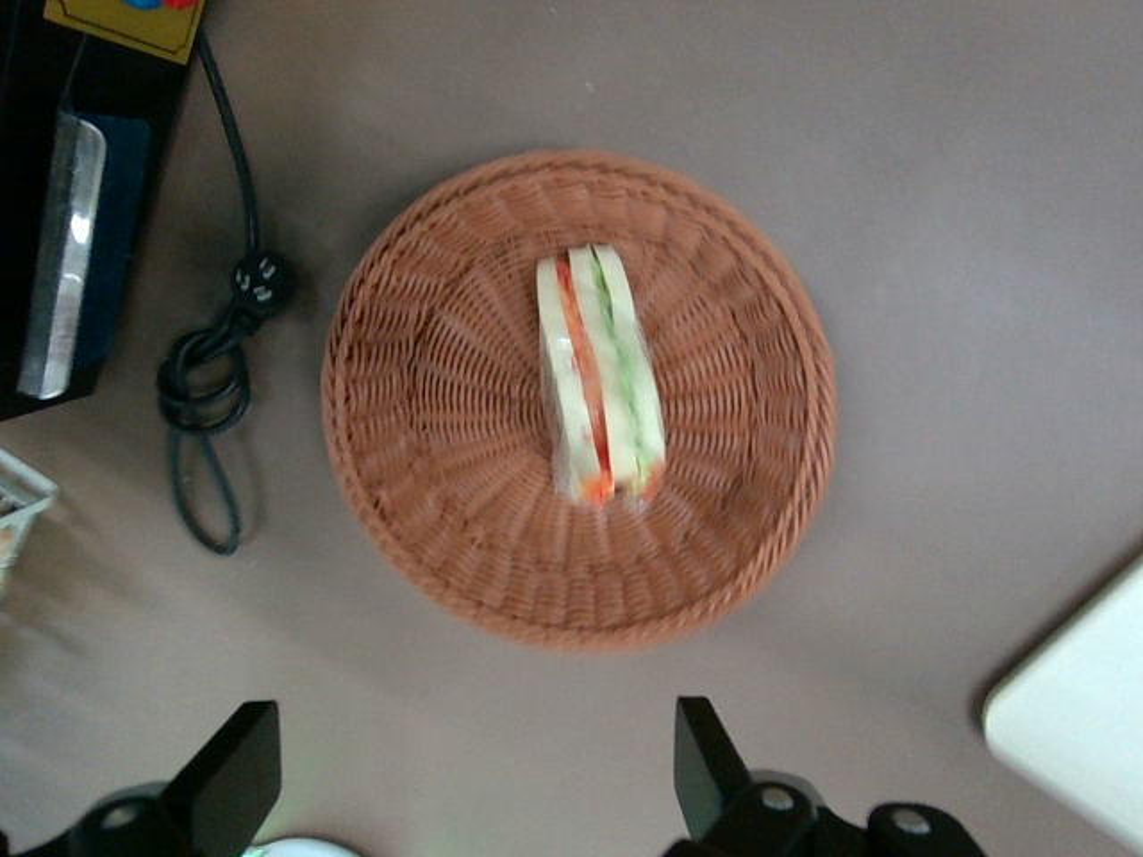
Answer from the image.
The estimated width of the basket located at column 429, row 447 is 29 centimetres.
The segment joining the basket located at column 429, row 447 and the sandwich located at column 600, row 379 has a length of 16 centimetres.
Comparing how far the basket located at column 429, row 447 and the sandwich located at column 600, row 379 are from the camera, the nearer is the sandwich.
